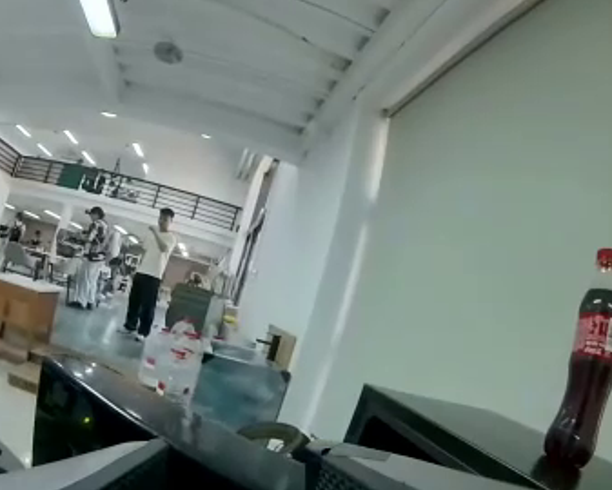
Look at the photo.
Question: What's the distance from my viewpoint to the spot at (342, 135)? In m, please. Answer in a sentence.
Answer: That's 1.96 m.

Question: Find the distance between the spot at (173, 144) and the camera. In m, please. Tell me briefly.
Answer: Approximately 3.73 m.

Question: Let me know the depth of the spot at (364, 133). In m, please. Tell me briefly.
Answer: Looks like 1.77 m.

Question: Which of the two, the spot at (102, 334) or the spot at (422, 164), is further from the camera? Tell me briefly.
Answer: The spot at (102, 334).

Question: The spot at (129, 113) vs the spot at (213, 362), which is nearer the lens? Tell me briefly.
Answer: Should be the spot at (213, 362).

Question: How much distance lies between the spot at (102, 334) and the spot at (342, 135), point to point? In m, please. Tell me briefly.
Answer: Estimated: 2.75 m.

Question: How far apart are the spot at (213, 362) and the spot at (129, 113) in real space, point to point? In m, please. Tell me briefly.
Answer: Estimated: 2.46 m.

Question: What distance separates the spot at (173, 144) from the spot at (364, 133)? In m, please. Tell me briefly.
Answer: Estimated: 3.09 m.

